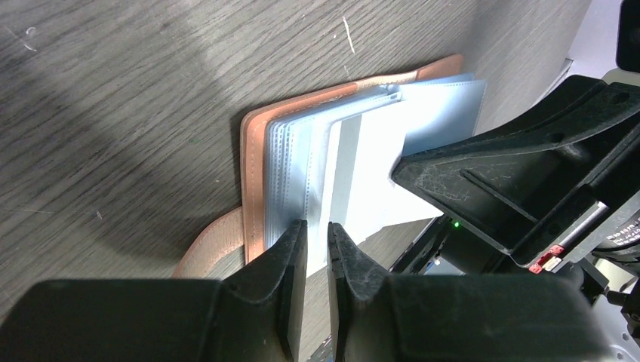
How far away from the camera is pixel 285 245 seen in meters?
0.106

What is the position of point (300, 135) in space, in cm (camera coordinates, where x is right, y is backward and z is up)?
(-0.7, -12.3, 1.8)

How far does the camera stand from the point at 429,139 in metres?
0.179

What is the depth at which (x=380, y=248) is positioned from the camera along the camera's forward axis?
28.6cm

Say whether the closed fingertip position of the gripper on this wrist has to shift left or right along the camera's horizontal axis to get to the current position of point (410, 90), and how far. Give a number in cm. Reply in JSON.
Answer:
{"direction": "right", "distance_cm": 4.7}

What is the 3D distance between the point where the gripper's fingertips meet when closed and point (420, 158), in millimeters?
67

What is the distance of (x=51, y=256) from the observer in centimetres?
8.9

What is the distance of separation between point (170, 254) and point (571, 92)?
8.41 inches

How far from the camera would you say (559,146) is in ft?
0.509

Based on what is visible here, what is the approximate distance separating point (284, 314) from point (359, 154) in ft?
0.301

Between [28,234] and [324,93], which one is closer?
[28,234]

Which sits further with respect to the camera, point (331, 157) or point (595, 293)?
point (595, 293)

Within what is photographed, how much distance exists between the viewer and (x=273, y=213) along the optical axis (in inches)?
5.49

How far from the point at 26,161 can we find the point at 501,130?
20.2 centimetres

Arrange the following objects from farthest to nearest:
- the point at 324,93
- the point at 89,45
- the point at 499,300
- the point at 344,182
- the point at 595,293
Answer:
the point at 595,293 > the point at 344,182 > the point at 324,93 > the point at 89,45 > the point at 499,300

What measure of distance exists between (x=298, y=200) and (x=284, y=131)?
35mm

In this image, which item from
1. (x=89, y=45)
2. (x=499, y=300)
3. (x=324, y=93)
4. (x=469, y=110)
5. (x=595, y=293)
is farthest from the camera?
(x=595, y=293)

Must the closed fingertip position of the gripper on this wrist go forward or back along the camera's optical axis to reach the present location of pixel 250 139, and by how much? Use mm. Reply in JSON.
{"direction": "back", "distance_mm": 35}

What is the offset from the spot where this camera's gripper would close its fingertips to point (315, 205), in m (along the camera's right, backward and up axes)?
(0.001, -0.001, 0.008)

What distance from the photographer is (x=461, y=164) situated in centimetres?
16.8

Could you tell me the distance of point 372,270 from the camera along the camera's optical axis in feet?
0.277

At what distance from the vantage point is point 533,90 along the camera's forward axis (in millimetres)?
386

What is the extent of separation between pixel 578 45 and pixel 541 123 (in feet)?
1.231

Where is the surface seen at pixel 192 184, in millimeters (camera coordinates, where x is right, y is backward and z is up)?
(-43, -110, 0)

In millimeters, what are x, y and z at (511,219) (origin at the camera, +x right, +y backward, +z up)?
(106, -178, -20)

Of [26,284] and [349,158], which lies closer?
[26,284]

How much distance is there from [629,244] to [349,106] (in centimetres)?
17.9
